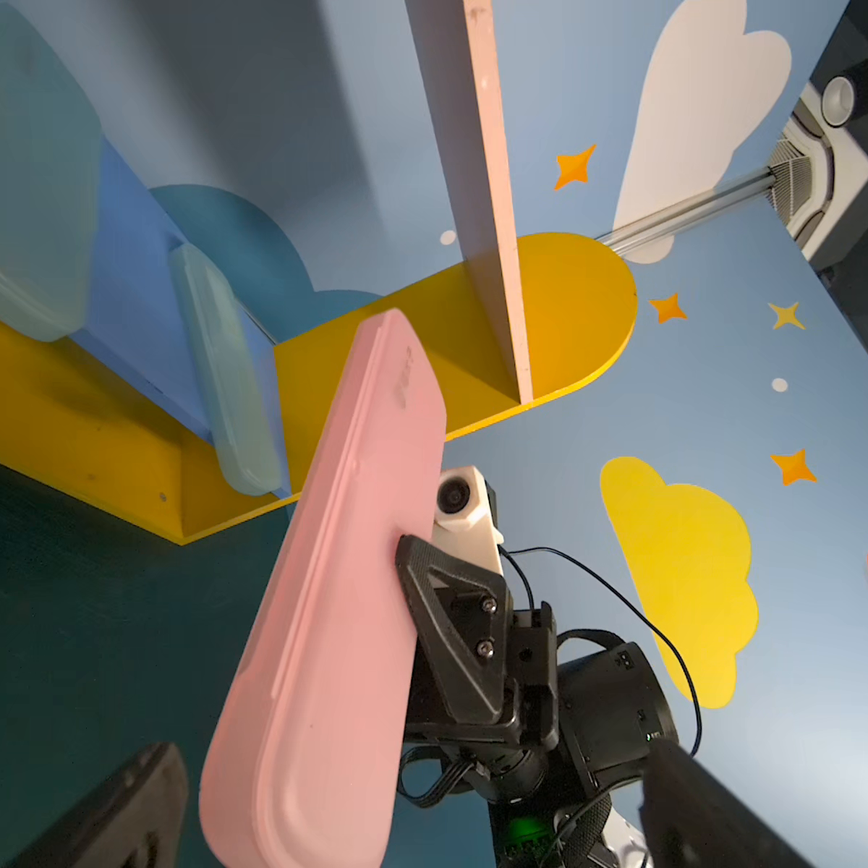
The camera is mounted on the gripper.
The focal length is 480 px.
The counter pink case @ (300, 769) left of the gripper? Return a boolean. True
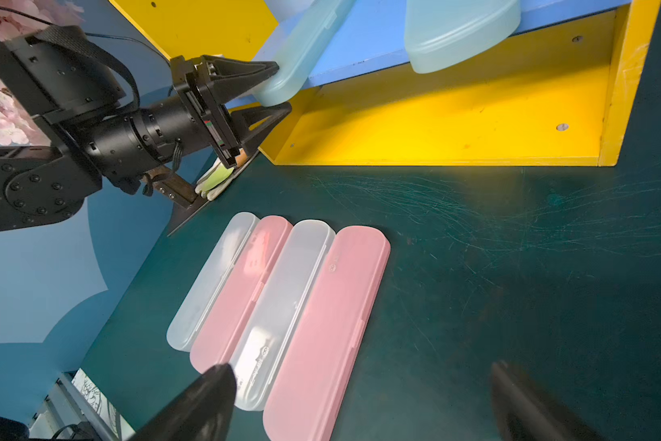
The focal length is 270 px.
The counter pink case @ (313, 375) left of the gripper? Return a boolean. True
